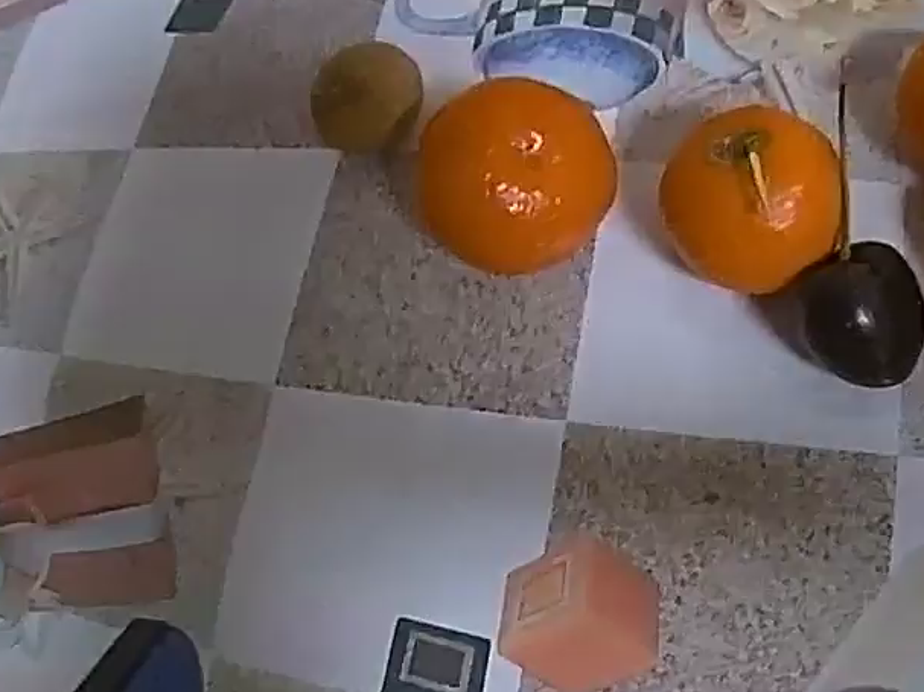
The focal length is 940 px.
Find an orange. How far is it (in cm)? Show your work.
Location: (518, 165)
Edge pixels: (417, 175), (615, 175)
Size in pixels = 615 - 417 = 198 px
Real size ≈ 3.9 cm
Distance = focal length × real size / size in pixels = 940 × 3.9 / 198 = 18.5 cm
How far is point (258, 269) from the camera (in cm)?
21.4
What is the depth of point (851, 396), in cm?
18.3
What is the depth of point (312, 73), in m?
0.233
